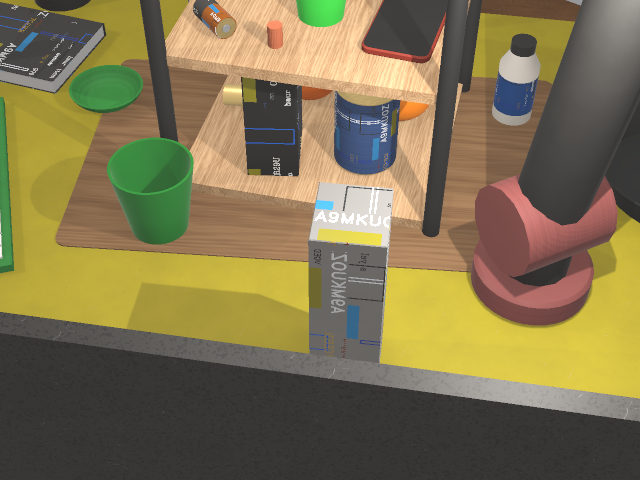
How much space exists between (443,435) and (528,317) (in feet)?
0.921

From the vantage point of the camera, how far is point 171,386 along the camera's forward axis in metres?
0.761

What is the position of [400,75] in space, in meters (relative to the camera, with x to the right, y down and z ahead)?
(0.081, -0.166, 0.986)

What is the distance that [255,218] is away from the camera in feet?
3.649

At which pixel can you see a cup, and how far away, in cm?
(151, 175), 109.8 cm

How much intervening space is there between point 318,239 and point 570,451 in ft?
0.839

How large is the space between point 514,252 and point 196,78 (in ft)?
1.789

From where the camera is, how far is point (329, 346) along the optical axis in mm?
895

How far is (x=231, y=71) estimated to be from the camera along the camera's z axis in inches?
39.52

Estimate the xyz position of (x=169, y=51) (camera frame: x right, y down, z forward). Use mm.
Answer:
(-156, -196, 1014)

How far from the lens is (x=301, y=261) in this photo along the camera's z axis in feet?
3.503

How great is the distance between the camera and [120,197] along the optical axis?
1033 mm

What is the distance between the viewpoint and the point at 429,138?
1.190 metres

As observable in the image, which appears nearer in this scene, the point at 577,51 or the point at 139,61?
the point at 577,51

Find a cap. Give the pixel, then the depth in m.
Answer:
[275,34], 1.004 m

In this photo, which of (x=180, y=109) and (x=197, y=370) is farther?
(x=180, y=109)

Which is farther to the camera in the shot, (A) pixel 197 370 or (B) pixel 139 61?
(B) pixel 139 61

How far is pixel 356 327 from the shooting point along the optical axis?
87.1cm

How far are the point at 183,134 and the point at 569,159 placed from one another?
534 mm
